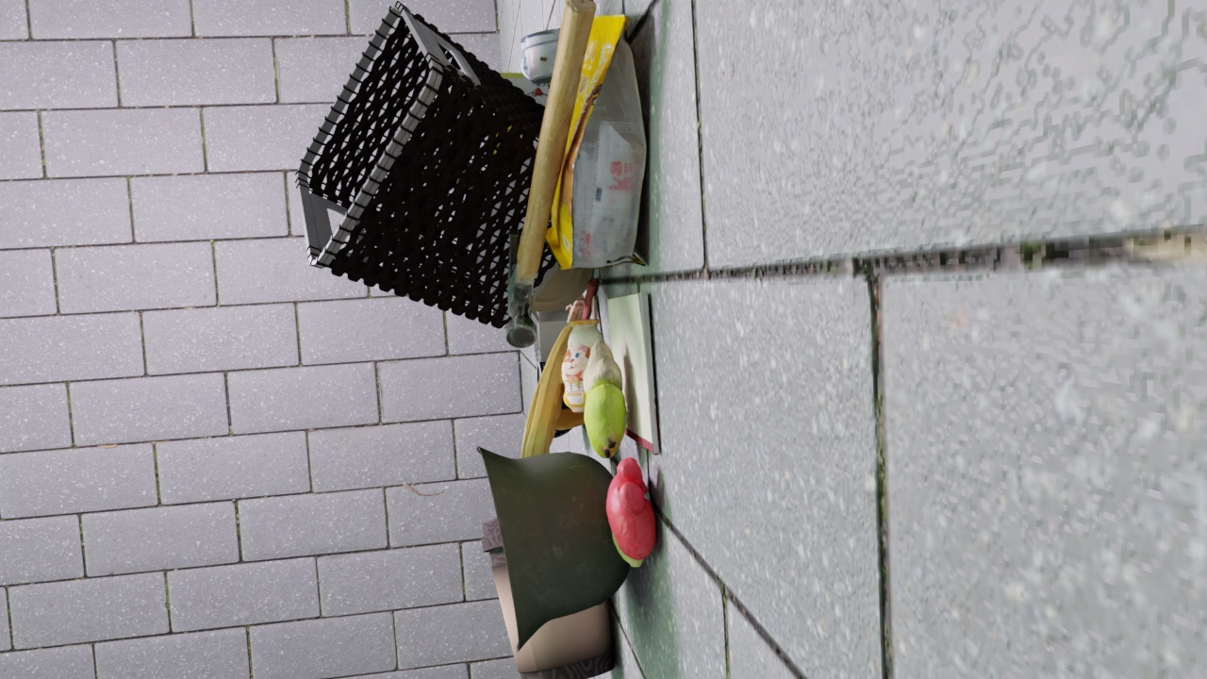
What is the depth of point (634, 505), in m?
0.822
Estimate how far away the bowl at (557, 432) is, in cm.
134.7
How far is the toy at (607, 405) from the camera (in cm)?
90.0
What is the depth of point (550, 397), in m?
1.107
